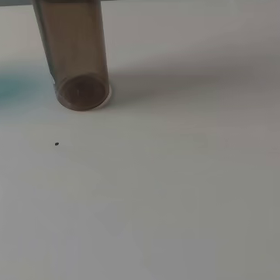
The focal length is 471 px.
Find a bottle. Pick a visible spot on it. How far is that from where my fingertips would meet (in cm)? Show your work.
Where the fingertips would meet: at (128, 245), depth ≈ 12.0 cm
Bottle: at (72, 27), depth ≈ 45.1 cm
Forward = object depth - fingertip depth = 45.1 - 12.0 = 33.1 cm
Right of the fingertips ≈ -4.7 cm
Down from the fingertips ≈ -12.6 cm
Straight-line distance = √(forward² + right² + down²) = √(33.1² + (-4.7)² + (-12.6)²) = 35.7 cm
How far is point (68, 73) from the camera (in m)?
0.494
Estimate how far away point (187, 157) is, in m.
0.468
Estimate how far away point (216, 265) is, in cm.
39.0
